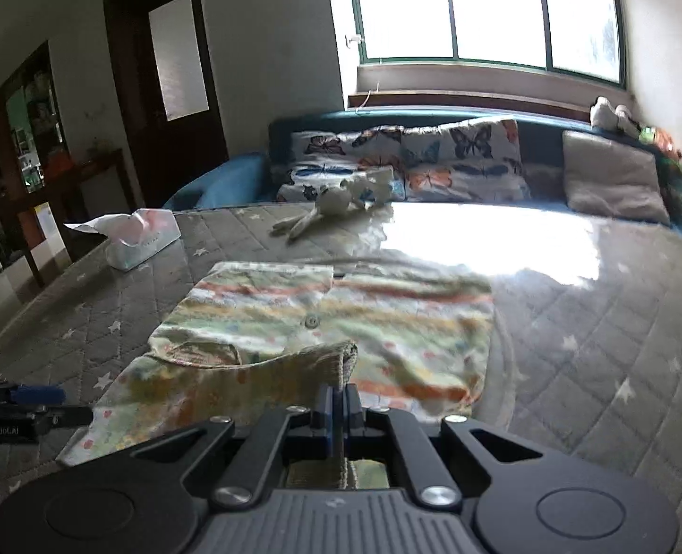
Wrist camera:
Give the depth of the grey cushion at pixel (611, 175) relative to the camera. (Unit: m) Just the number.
1.32
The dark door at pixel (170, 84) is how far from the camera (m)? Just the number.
2.20
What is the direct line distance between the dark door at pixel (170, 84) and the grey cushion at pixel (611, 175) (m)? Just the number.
2.96
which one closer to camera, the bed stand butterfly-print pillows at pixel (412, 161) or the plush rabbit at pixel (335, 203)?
plush rabbit
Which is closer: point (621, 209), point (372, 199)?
point (372, 199)
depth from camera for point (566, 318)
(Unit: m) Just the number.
0.30
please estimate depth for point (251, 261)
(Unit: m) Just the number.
0.46
